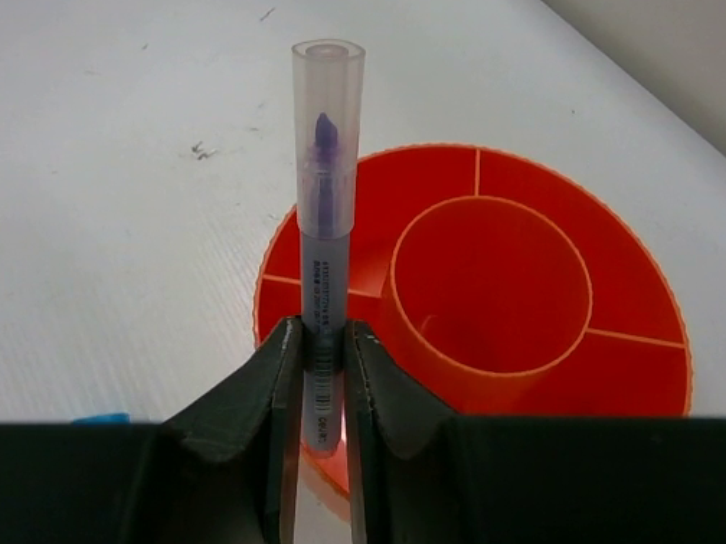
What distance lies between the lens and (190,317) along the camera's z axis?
0.939 ft

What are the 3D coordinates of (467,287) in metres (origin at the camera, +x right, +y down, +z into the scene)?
(0.039, 0.005, 0.216)

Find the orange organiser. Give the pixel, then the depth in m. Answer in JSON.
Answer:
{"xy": [644, 298], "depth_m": 0.212}

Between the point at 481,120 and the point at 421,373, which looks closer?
the point at 421,373

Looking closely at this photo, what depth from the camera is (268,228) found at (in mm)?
317

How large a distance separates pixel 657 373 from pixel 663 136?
234 millimetres

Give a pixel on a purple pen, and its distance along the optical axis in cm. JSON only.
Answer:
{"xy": [327, 169], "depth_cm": 10.6}

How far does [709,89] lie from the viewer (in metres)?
0.368

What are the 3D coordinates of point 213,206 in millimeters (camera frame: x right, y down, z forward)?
(-86, -38, 319)

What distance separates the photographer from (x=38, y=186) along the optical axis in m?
0.314

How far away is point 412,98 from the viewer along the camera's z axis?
0.373 meters

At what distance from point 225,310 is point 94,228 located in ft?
0.299

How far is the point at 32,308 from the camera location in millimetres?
279

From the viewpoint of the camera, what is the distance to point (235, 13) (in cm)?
39.9

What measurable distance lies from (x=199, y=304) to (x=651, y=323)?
0.204 meters

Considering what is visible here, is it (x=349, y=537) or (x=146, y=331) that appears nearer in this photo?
(x=349, y=537)

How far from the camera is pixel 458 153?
23.1cm

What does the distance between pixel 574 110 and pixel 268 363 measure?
33.9 cm

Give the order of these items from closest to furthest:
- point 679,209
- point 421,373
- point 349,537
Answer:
point 421,373 < point 349,537 < point 679,209
